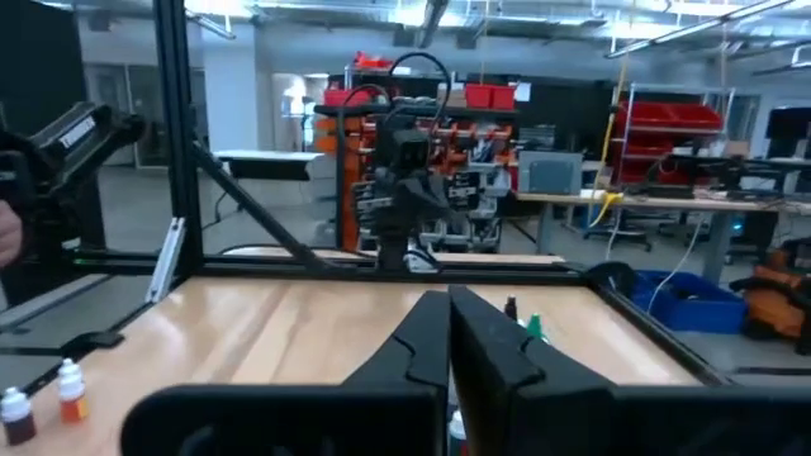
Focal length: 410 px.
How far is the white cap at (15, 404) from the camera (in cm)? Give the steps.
Physical size ≈ 2.6 cm
Endpoints: (15, 388), (15, 421)
Size in pixels = 421 − 388 = 33 px
Distance = focal length × physical size ÷ size in pixels = 410 × 2.6 ÷ 33 = 32.3 cm
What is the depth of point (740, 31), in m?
4.349
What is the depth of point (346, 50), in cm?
461.9
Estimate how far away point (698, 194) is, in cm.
251.4
